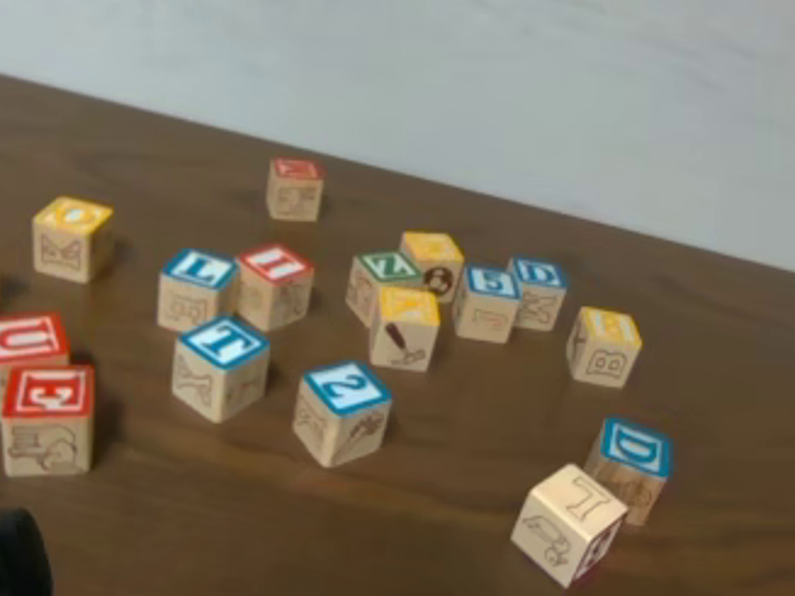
**In this image, is the blue-lettered cube located at (220, 349) narrower than 2 centimetres? (yes/no)**
No

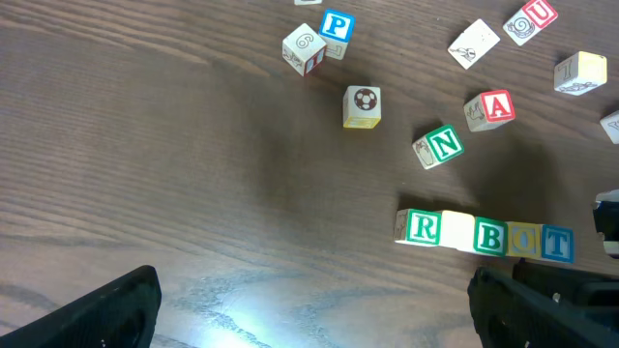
**In this image, is the pale yellow-faced cube located at (362, 97) narrower than 2 centimetres? (yes/no)**
No

